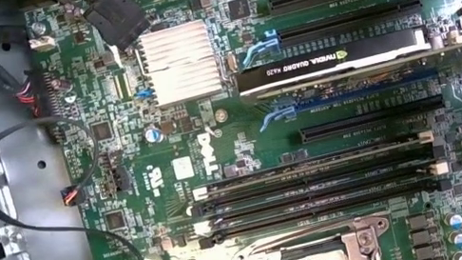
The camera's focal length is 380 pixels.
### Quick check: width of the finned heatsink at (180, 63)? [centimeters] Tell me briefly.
Looks like 4.3 cm.

